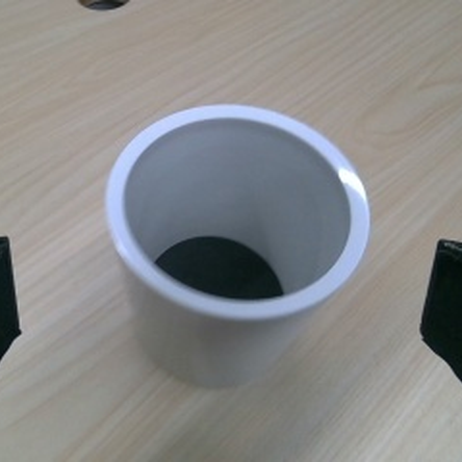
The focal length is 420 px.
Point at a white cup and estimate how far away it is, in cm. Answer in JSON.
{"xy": [230, 174], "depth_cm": 17.7}
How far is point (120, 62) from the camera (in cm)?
32.7
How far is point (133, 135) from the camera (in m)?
0.284
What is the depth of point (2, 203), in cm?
25.2
